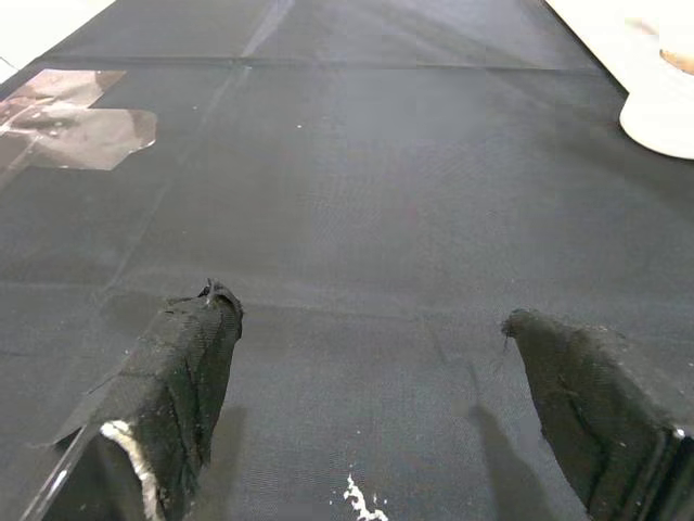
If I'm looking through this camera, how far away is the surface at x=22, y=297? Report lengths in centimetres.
Maybe 19.4 cm.
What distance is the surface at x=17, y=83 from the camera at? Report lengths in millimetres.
341 mm, roughly.
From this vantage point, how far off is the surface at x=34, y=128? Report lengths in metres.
The depth is 0.293 m.
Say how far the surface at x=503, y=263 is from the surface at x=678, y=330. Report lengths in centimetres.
Somewhere around 7.0 cm.
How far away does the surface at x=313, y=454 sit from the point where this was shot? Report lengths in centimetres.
I'd say 14.4 cm.
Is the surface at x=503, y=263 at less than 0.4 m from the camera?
Yes.
